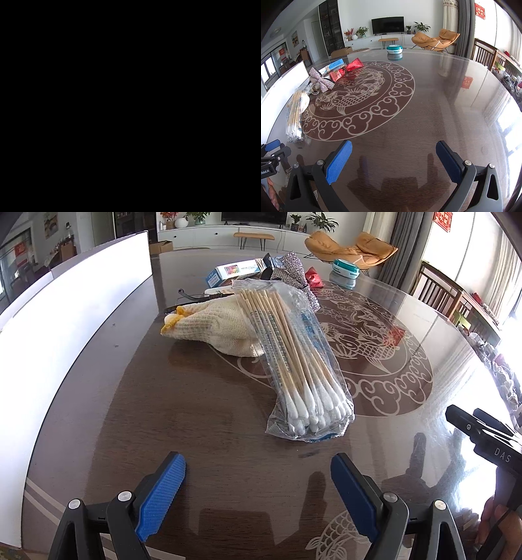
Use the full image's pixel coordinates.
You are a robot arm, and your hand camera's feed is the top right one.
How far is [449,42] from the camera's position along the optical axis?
1315mm

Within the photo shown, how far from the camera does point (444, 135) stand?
0.446 feet

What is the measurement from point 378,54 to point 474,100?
1.389 ft

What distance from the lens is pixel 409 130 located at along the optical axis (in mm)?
147

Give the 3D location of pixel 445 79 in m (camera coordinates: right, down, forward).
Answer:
(0.143, -0.090, 0.241)

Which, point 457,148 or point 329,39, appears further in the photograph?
point 329,39

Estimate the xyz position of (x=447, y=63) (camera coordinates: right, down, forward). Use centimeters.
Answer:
(21.9, -19.8, 33.1)

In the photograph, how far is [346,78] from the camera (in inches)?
10.71

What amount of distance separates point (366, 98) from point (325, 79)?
137 millimetres

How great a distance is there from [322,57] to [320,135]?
15.737 ft

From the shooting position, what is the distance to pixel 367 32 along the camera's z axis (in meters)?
2.129

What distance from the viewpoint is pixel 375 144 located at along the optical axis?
134 millimetres

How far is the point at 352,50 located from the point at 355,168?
320.0cm

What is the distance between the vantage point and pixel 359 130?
0.151 meters

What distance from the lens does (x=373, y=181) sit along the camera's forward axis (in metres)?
0.100

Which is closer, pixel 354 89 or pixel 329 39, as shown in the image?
pixel 354 89

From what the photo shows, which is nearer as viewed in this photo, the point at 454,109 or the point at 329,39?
the point at 454,109

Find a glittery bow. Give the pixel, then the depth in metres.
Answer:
(321, 80), 0.204 metres
